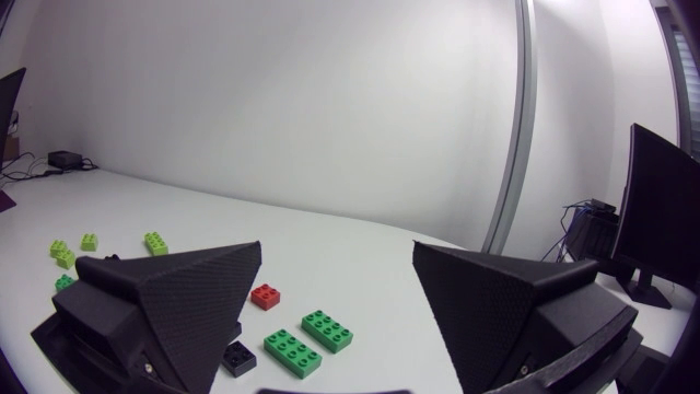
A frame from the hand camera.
Which is farther out, the point at (397, 247) or the point at (534, 130)?
A. the point at (397, 247)
B. the point at (534, 130)
Answer:
B
Of the two, the point at (463, 277) and the point at (450, 29), which one is farther back?
A. the point at (463, 277)
B. the point at (450, 29)
Answer:
B
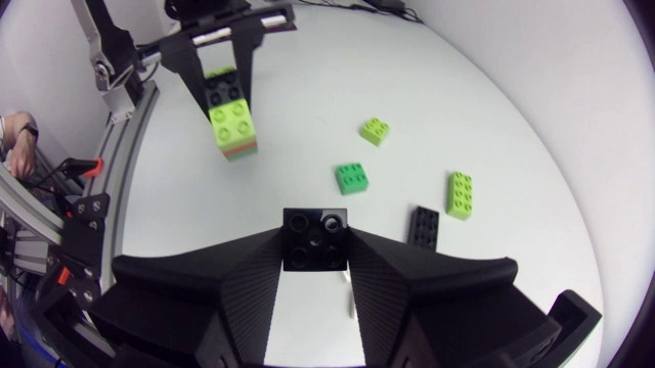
Which is farther out, the point at (448, 65) or the point at (425, 157)?
A. the point at (425, 157)
B. the point at (448, 65)
Answer:
B
Of the two, the point at (424, 180) and the point at (354, 333), which one is farther back?
A. the point at (354, 333)
B. the point at (424, 180)
Answer:
B
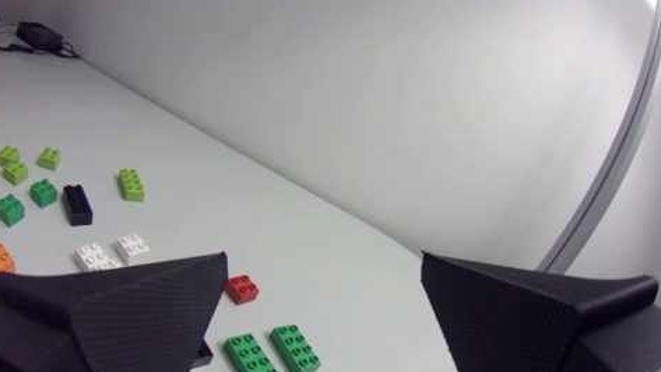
Which is farther out, the point at (419, 329) or the point at (566, 130)?
A. the point at (566, 130)
B. the point at (419, 329)
Answer:
A
Of the two, the point at (369, 302) and the point at (178, 37), which one is farther back?
A. the point at (178, 37)
B. the point at (369, 302)
Answer:
A
